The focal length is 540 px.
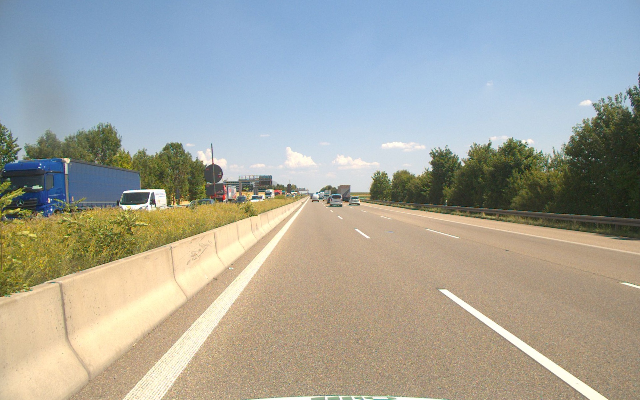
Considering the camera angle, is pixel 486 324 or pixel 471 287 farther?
pixel 471 287

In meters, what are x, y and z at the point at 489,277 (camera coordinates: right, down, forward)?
(3.22, 1.52, 10.56)

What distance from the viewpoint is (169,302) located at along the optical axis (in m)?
7.05

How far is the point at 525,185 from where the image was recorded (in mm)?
45255

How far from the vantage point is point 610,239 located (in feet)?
68.4

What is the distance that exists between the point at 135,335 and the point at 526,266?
9.43 metres

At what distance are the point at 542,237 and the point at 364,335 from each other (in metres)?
17.6

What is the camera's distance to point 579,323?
22.1 ft

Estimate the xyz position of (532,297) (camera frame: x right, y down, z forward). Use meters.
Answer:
(3.27, 1.51, 8.48)

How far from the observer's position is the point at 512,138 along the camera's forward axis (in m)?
49.3

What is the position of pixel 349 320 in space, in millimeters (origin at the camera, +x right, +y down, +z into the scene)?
(300, 1484, 6771)

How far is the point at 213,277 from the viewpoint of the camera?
9.91 m

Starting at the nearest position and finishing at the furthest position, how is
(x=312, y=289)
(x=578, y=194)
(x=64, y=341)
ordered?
(x=64, y=341), (x=312, y=289), (x=578, y=194)

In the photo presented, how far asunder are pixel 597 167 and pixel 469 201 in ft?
85.8

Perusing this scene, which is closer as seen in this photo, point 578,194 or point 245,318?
point 245,318

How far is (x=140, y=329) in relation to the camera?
5.75m

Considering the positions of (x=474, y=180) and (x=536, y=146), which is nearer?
(x=536, y=146)

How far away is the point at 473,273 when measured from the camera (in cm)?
1118

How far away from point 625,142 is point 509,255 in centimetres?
1922

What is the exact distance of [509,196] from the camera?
149 ft

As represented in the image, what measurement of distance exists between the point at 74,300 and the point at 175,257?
348 centimetres

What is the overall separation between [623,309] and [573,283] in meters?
2.42

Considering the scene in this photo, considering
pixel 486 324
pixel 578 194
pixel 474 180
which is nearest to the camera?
pixel 486 324
